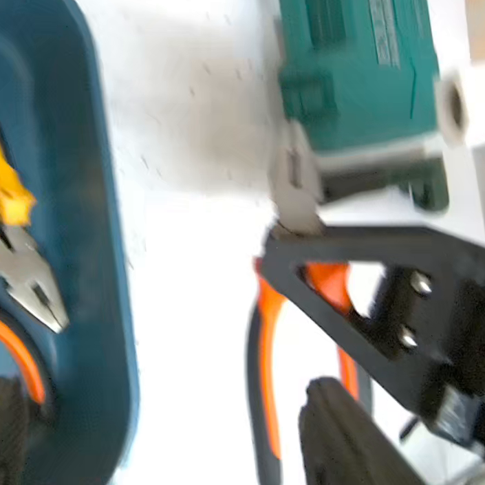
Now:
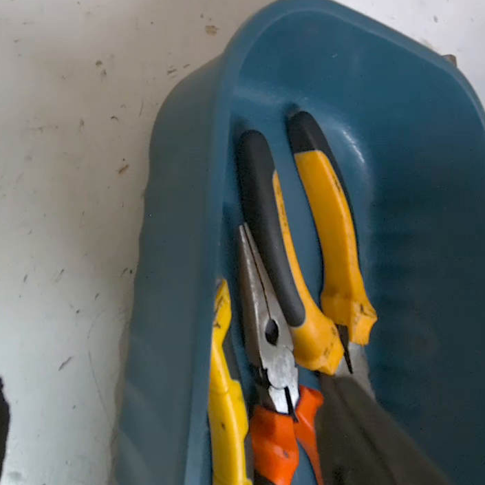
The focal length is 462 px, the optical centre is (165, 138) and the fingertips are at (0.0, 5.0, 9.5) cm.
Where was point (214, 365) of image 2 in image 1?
out of view
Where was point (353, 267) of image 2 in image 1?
out of view
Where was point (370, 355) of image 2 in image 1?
[39, 230]
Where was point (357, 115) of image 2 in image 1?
out of view
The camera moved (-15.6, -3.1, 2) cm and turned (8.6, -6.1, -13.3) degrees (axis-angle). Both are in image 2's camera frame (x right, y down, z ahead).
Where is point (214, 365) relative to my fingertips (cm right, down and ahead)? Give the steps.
Match in image 1: out of view, so can't triangulate
Depth ≈ 18.1 cm
Right of the camera ≈ 1.9 cm
Down from the camera ≈ 8.3 cm
Offset = (right, down, depth) - fingertips = (1.9, 8.3, 18.1) - (0.0, 5.0, 9.5) = (1.9, 3.3, 8.6) cm
Between the fingers? no
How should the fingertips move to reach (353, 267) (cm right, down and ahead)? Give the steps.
Match in image 1: out of view, so can't triangulate
Depth ≈ 22.3 cm
Right of the camera ≈ 9.1 cm
Down from the camera ≈ 5.8 cm
Offset = (right, down, depth) - fingertips = (9.1, 5.8, 22.3) - (0.0, 5.0, 9.5) = (9.1, 0.8, 12.8) cm
Between the fingers? no
